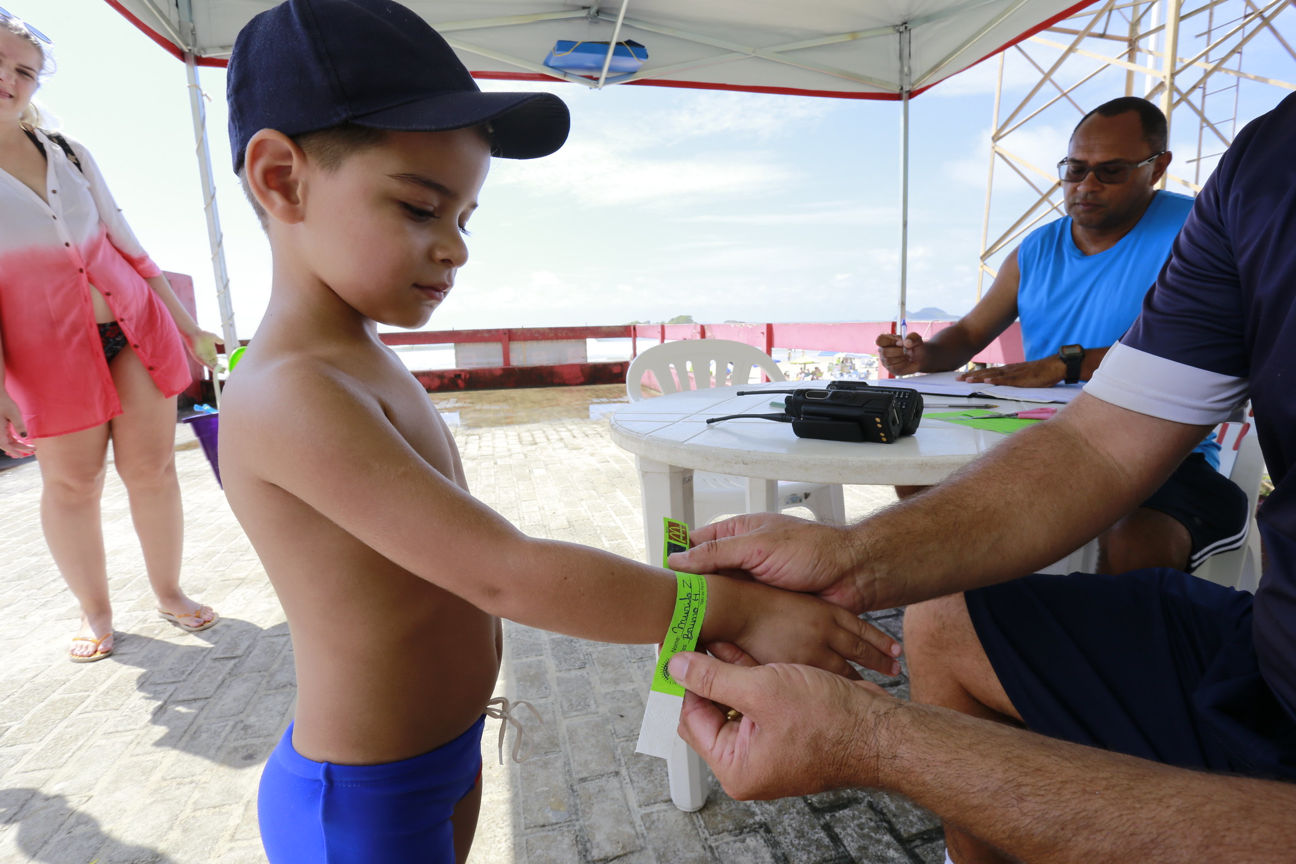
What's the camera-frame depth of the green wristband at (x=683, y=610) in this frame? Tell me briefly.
Maybe 49 centimetres.

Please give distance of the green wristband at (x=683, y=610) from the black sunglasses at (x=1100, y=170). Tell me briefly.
Just about 98 centimetres.

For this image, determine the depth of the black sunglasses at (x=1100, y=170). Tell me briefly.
Approximately 108 centimetres.

